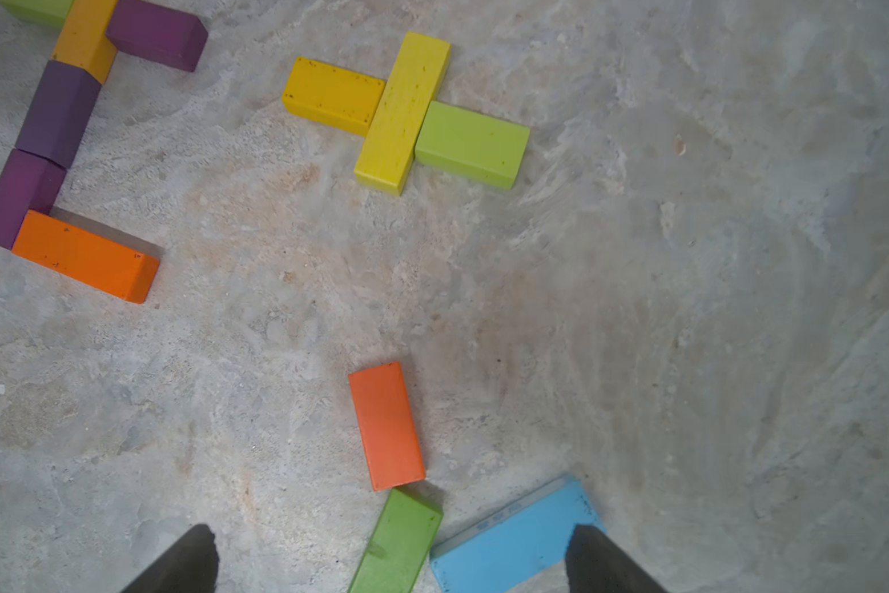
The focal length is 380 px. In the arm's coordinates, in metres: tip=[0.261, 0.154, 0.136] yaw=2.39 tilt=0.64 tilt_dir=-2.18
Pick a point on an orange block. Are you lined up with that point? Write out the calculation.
Orange block: pixel (52, 243)
Going straight down, the gripper lands at: (416, 461)
Error right in the picture ≈ -0.234 m
Error up in the picture ≈ 0.123 m
Picture right, in the arm's axes = (cos(yaw), sin(yaw)) = (cos(2.39), sin(2.39)) = (-0.731, 0.683)
Picture up, in the arm's axes = (-sin(yaw), cos(yaw)) = (-0.683, -0.731)
Move = error right * picture right + error up * picture up = -0.234 * (-0.731, 0.683) + 0.123 * (-0.683, -0.731) = (0.087, -0.250) m
Goal = tip + move = (0.261, 0.154) + (0.087, -0.250) = (0.348, -0.096) m
Distance to move = sqrt(0.087^2 + (-0.250)^2) = 0.265 m
Lined up (within 0.02 m)? 0.265 >= 0.02, so no
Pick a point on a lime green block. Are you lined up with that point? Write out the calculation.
Lime green block: pixel (402, 538)
Going straight down, the gripper lands at: (416, 461)
Error right in the picture ≈ -0.008 m
Error up in the picture ≈ -0.037 m
Picture right, in the arm's axes = (cos(yaw), sin(yaw)) = (cos(2.39), sin(2.39)) = (-0.731, 0.683)
Picture up, in the arm's axes = (-sin(yaw), cos(yaw)) = (-0.683, -0.731)
Move = error right * picture right + error up * picture up = -0.008 * (-0.731, 0.683) + (-0.037) * (-0.683, -0.731) = (0.031, 0.022) m
Goal = tip + move = (0.261, 0.154) + (0.031, 0.022) = (0.292, 0.176) m
Distance to move = sqrt(0.031^2 + 0.022^2) = 0.038 m
Lined up (within 0.02 m)? 0.038 >= 0.02, so no
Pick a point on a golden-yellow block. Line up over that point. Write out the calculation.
Golden-yellow block: pixel (417, 74)
Going straight down, the gripper lands at: (416, 461)
Error right in the picture ≈ 0.002 m
Error up in the picture ≈ 0.214 m
Picture right, in the arm's axes = (cos(yaw), sin(yaw)) = (cos(2.39), sin(2.39)) = (-0.731, 0.683)
Picture up, in the arm's axes = (-sin(yaw), cos(yaw)) = (-0.683, -0.731)
Move = error right * picture right + error up * picture up = 0.002 * (-0.731, 0.683) + 0.214 * (-0.683, -0.731) = (-0.148, -0.155) m
Goal = tip + move = (0.261, 0.154) + (-0.148, -0.155) = (0.113, -0.001) m
Distance to move = sqrt((-0.148)^2 + (-0.155)^2) = 0.214 m
Lined up to begin with (within 0.02 m)? 0.214 >= 0.02, so no
